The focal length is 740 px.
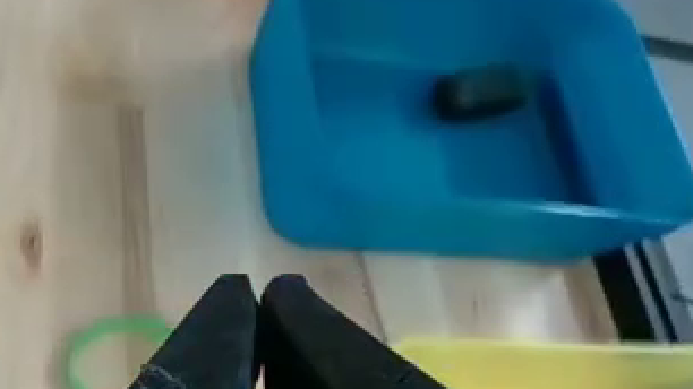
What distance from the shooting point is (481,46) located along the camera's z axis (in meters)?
0.405

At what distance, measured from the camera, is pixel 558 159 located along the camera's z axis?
0.414 meters

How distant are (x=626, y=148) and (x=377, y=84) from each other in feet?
0.397

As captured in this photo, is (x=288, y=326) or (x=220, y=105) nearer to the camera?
(x=288, y=326)

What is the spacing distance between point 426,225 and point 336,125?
8.0cm

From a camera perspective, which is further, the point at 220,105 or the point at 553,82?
the point at 553,82

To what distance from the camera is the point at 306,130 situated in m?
0.277

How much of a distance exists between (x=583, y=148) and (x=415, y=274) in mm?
123

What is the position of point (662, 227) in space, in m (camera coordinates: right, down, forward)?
(0.127, 0.013, 0.335)

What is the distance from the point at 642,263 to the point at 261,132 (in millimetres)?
197

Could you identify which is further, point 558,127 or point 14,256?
point 558,127

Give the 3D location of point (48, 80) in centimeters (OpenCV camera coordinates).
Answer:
(-12.7, -4.9, 29.8)

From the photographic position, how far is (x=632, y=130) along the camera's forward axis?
38.1cm

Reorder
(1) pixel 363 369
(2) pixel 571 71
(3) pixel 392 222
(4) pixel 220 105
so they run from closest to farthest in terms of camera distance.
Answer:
(1) pixel 363 369 → (3) pixel 392 222 → (4) pixel 220 105 → (2) pixel 571 71

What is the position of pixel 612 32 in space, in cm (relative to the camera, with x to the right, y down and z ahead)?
(12.8, -8.0, 39.3)

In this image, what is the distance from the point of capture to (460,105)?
38.3 cm

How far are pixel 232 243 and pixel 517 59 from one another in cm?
19.9

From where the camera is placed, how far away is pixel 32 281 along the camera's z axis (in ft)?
0.848

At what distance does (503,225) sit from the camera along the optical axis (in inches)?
12.43

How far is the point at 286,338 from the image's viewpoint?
86 mm

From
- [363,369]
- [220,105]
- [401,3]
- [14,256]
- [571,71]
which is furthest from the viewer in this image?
[571,71]

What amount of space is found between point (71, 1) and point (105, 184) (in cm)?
9.6

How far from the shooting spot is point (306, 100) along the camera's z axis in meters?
0.278
